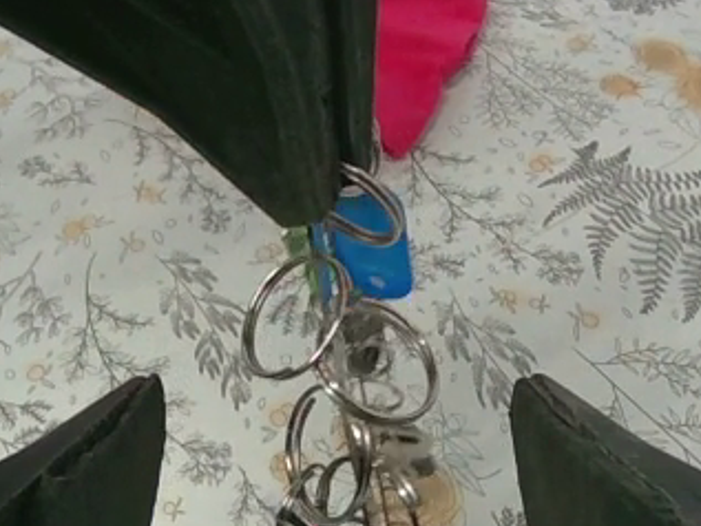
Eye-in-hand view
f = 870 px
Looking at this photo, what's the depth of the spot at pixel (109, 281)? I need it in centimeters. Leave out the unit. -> 46.8
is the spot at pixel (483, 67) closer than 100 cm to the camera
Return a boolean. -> True
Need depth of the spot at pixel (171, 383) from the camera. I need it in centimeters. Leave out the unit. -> 42.5
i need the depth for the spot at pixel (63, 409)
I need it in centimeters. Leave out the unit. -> 42.1
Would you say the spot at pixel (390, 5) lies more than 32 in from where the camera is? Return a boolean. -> False
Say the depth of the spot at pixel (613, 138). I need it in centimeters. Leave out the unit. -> 49.9
